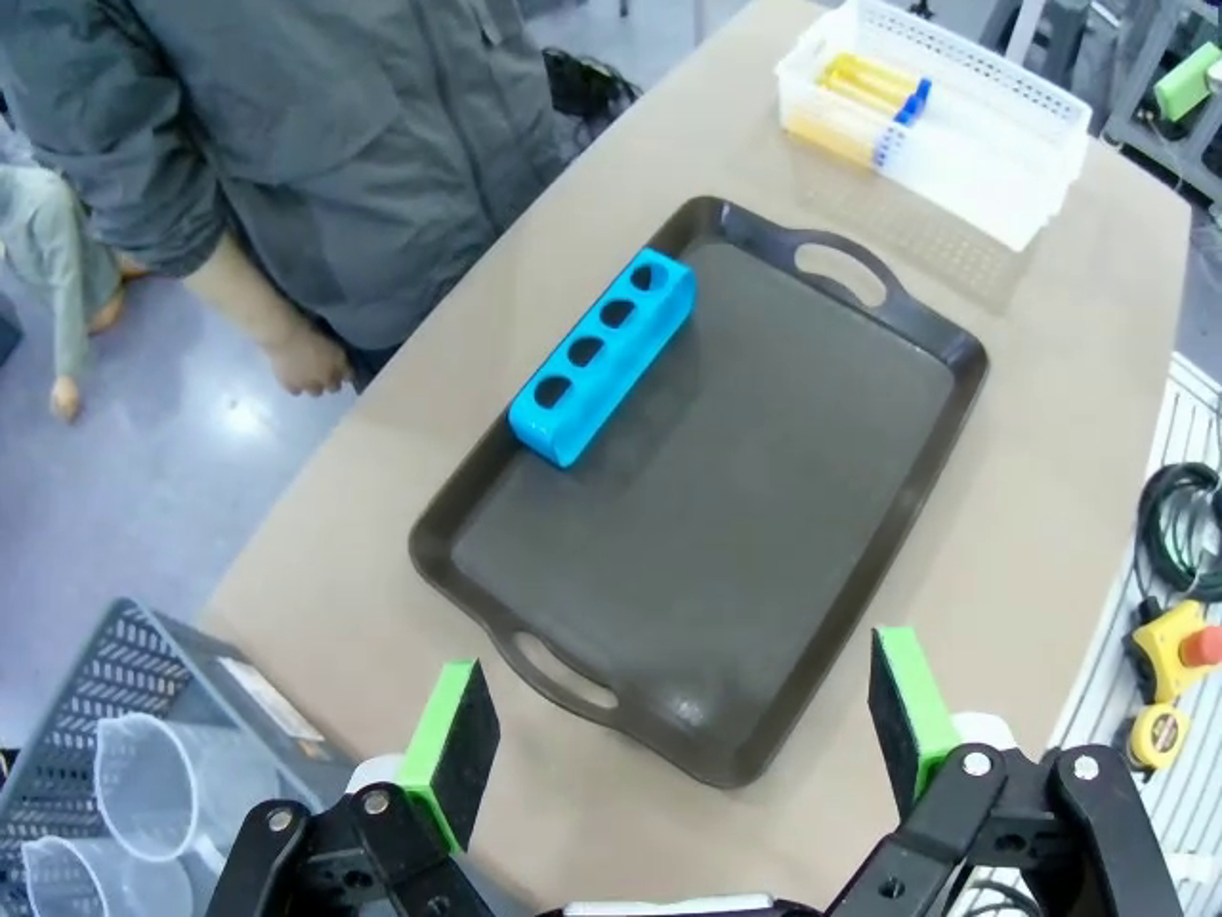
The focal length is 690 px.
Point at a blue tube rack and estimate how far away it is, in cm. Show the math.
Location: (579, 386)
Endpoints: (531, 448), (675, 262)
Apparent span = √((675 - 531)² + (448 - 262)²) = 235 px
Physical span ≈ 17.3 cm
Depth = focal length × physical span / apparent span = 690 × 17.3 / 235 = 50.8 cm
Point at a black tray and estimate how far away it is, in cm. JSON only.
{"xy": [697, 568], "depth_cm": 47.3}
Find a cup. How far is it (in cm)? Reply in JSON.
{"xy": [79, 877], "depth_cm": 33.0}
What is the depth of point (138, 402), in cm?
168.1
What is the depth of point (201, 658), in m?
0.377
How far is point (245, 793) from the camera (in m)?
0.390
